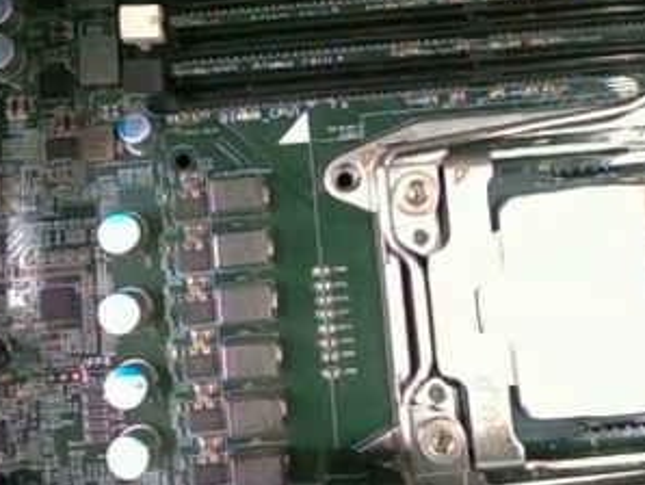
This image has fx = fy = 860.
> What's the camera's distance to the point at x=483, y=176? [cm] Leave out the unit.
16.4
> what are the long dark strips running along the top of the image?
memory (DIMM) slots
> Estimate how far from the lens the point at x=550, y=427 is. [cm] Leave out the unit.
16.3
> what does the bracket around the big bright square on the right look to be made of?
shiny metal
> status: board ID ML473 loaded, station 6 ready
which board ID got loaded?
ML473
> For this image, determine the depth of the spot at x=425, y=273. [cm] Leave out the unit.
16.5
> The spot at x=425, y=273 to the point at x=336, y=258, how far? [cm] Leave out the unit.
1.8
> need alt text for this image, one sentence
Close-up of a green circuit board with a processor socket on the right and a column of round capacitors on the left.
